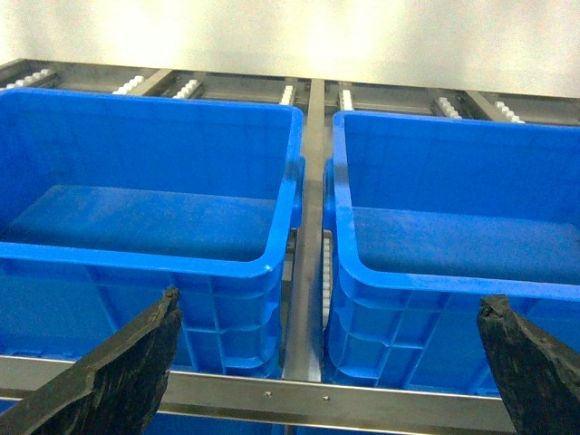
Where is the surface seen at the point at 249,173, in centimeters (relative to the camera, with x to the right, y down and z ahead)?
(-6.7, -8.0, 55.3)

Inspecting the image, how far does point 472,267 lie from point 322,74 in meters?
0.79

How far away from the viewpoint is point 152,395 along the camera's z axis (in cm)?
8.6

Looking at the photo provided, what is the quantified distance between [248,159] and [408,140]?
229 mm

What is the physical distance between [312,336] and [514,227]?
15.28 inches

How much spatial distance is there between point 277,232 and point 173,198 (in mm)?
348

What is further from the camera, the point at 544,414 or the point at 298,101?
the point at 298,101

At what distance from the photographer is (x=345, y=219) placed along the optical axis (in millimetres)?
303

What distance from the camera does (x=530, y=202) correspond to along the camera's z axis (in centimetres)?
55.5

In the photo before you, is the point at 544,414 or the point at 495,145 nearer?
the point at 544,414

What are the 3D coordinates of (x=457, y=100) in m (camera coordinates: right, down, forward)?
(0.477, -0.369, 1.052)

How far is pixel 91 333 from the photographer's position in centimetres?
32.2

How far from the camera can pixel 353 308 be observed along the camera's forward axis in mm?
273

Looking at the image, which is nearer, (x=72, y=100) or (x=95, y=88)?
(x=72, y=100)

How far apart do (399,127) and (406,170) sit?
0.234 ft

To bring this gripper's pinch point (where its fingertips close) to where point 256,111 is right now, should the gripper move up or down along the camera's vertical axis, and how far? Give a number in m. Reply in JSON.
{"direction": "up", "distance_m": 0.177}

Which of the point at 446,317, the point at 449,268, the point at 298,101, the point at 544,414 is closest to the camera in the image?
the point at 544,414

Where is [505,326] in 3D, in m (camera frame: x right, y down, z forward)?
(0.052, 0.025, 0.088)

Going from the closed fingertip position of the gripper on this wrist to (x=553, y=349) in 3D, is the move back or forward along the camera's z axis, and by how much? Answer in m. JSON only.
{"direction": "back", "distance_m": 0.024}

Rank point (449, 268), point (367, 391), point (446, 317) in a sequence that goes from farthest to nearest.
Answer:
point (449, 268), point (367, 391), point (446, 317)

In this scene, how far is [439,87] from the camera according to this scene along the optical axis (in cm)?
107.0

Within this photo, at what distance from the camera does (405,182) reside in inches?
21.47

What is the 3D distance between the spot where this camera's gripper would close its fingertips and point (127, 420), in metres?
0.05

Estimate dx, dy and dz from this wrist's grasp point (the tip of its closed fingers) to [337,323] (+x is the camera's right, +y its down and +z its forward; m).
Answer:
(0.028, 0.060, 0.210)

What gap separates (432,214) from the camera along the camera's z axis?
57.5cm

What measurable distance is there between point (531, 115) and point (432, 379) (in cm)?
103.1

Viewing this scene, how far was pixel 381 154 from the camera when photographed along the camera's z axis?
20.40 inches
